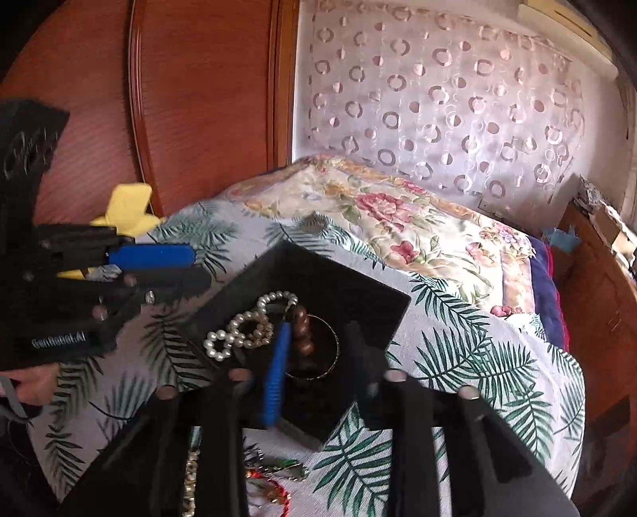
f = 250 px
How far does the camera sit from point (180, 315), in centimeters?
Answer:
Approx. 22.2 cm.
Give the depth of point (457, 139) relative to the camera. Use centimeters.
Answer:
Approx. 140.4 cm.
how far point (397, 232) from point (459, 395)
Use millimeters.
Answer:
Approx. 850 mm.
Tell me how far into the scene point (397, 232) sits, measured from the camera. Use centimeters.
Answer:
Approx. 85.9 cm.
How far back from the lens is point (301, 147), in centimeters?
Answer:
Approx. 211.5 cm.
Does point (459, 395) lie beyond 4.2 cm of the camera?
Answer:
Yes.
